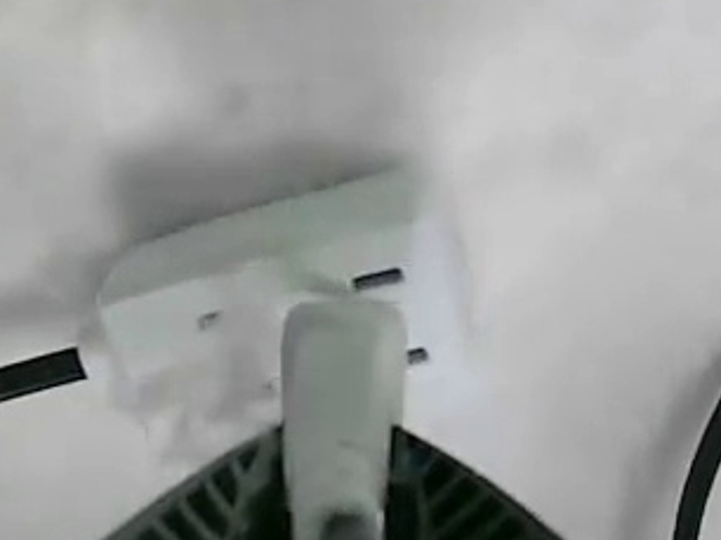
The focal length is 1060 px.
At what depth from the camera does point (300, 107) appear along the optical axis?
0.153 metres

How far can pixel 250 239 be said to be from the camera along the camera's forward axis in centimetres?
15.5

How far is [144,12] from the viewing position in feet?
0.486

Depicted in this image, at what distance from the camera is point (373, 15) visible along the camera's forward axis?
0.482 ft

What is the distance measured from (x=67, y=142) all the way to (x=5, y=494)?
0.065 meters

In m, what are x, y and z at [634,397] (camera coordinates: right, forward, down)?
(0.044, 0.171, 0.020)

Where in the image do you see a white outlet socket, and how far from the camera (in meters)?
[258, 288], 0.154 meters

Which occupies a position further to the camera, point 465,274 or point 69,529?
point 69,529

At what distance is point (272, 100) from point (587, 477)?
0.268 feet

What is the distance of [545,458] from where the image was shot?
0.176m

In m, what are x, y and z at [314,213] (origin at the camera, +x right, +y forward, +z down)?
(-0.007, 0.155, -0.008)

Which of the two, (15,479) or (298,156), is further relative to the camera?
(15,479)

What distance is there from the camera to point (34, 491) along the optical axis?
0.599 ft

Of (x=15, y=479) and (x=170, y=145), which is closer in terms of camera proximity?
(x=170, y=145)

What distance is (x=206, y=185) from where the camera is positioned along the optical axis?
15.8cm

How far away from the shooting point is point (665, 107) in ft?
0.494

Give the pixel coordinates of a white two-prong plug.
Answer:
[338, 373]

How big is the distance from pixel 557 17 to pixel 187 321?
0.225 feet
